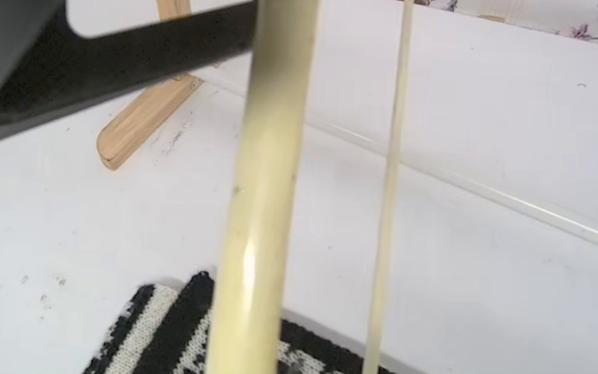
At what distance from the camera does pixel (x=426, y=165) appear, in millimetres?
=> 400 mm
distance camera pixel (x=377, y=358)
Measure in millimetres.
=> 296 mm
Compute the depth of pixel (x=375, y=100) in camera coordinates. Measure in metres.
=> 0.449 m
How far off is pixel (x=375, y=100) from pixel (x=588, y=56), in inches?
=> 7.7 in
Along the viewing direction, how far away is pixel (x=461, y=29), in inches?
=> 20.2 in
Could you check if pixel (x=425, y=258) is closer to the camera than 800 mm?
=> yes
